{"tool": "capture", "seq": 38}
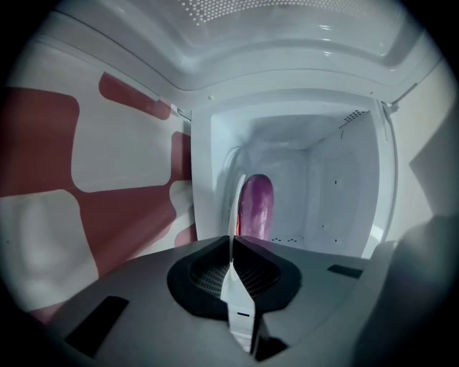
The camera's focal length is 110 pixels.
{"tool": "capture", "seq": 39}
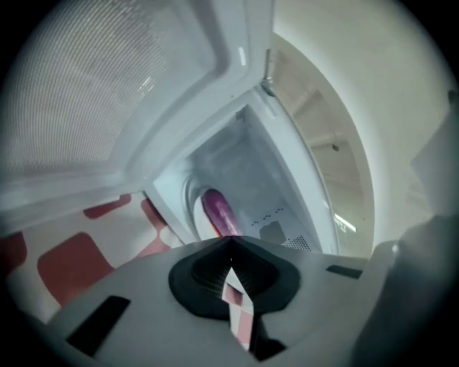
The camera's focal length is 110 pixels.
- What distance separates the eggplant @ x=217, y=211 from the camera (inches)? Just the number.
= 7.7
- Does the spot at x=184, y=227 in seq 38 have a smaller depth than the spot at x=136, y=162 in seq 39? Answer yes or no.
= No.
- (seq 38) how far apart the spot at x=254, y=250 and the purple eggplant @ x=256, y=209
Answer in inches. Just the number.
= 2.8
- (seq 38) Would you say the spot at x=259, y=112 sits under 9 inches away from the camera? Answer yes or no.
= Yes.
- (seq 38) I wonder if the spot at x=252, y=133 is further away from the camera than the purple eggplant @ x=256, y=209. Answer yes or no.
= Yes.
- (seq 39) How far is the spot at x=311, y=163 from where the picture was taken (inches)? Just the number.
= 4.4
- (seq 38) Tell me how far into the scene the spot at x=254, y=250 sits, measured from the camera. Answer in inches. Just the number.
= 2.9
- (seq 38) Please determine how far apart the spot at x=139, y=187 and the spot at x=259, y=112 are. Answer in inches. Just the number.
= 5.5
